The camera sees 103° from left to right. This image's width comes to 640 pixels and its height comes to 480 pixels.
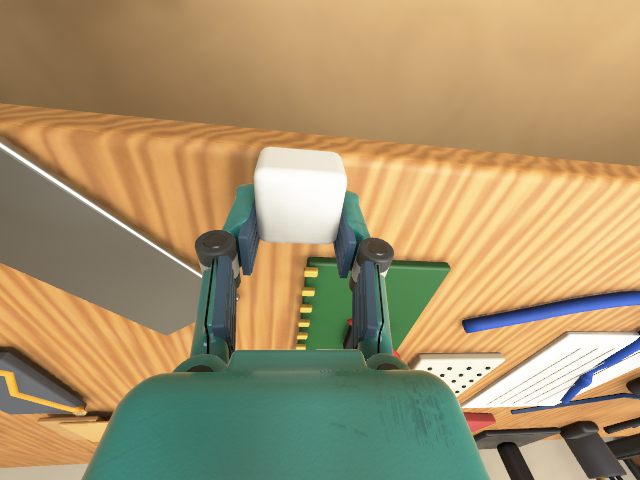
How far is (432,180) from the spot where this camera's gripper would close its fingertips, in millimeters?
104

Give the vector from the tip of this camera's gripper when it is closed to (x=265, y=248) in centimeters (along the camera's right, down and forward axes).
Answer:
(-3.3, 1.7, 7.4)

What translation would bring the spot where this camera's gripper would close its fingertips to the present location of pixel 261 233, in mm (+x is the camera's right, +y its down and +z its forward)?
(-16, 7, -15)

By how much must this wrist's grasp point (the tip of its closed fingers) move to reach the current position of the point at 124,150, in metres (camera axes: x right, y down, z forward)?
(-0.105, -0.043, 0.016)

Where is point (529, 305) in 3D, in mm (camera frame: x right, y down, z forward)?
(241, 75, 292)

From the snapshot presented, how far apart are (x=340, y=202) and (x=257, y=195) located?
3.6 centimetres

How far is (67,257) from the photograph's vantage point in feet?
0.64

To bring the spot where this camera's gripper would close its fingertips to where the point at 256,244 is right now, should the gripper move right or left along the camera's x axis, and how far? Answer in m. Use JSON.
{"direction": "left", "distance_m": 0.020}

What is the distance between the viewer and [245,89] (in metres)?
0.79

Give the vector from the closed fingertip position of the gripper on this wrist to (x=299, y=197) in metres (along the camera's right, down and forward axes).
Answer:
(0.003, -0.008, -0.027)

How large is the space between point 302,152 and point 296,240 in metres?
0.04

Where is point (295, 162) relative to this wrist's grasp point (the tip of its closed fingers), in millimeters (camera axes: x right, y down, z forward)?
(1, -23, -27)

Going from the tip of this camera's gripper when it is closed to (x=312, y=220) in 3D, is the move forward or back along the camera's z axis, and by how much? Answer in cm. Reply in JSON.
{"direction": "back", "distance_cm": 1.9}

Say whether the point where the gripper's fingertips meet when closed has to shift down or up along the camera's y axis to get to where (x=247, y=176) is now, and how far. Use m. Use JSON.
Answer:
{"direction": "up", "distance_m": 0.031}

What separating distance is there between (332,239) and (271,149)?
0.167 ft

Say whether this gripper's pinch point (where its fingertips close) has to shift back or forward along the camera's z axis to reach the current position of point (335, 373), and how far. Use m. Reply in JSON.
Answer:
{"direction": "back", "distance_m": 0.080}

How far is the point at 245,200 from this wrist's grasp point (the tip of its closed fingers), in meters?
0.03

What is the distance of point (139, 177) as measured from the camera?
0.16 m

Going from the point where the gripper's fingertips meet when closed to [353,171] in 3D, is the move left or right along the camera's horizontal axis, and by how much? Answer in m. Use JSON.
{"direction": "right", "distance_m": 0.034}

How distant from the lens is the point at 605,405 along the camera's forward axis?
2.000ft
